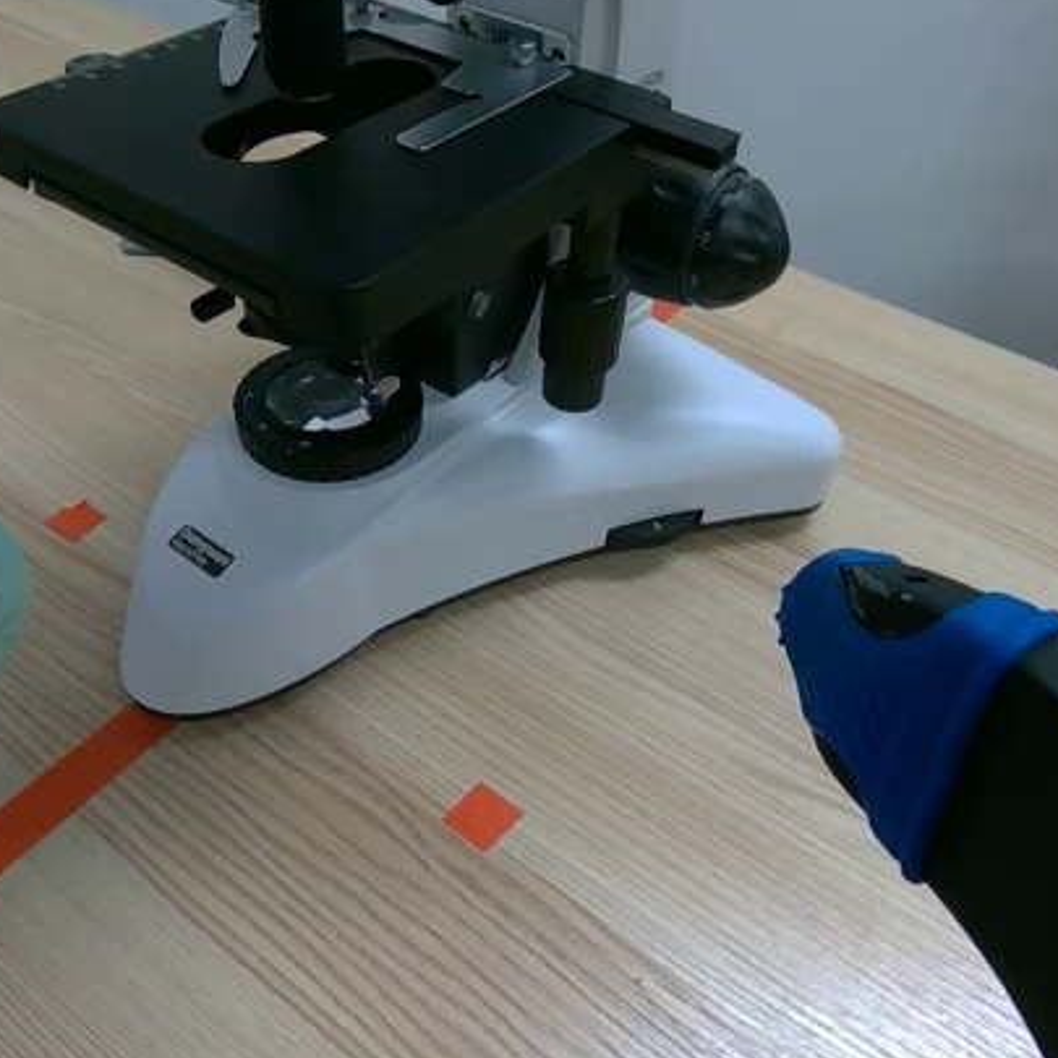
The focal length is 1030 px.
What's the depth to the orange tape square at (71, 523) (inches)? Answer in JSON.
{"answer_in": 17}

